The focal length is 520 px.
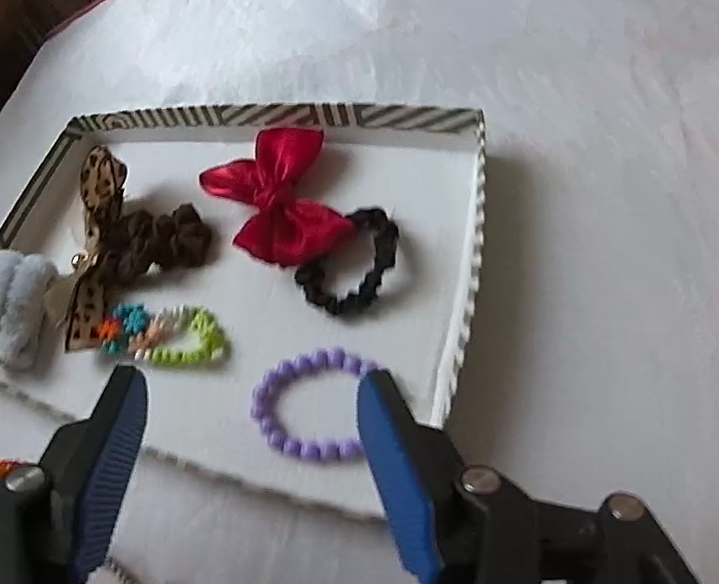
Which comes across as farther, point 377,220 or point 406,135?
point 406,135

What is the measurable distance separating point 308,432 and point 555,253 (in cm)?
16.2

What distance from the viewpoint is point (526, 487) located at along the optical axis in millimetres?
218

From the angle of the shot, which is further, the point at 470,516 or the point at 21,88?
the point at 21,88

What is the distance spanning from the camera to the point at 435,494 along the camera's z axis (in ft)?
0.27

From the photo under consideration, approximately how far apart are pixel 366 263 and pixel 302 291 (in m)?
0.04

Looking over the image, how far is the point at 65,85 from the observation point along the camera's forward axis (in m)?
0.43

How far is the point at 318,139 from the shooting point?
12.29 inches

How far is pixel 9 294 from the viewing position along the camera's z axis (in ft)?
0.90

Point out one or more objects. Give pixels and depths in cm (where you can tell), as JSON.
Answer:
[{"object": "purple bead bracelet", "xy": [312, 414]}, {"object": "shallow striped tray", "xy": [472, 263], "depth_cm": 25.5}]

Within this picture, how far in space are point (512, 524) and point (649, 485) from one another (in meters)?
0.19

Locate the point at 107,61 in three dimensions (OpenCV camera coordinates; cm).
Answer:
(-23.2, -22.0, 40.8)

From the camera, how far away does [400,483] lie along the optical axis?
91mm

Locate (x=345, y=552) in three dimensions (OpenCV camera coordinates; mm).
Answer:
(-1, 120, 216)

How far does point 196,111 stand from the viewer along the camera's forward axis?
333 mm

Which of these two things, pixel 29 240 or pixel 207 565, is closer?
pixel 207 565

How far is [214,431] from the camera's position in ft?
0.83

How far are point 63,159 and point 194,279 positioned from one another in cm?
18.0
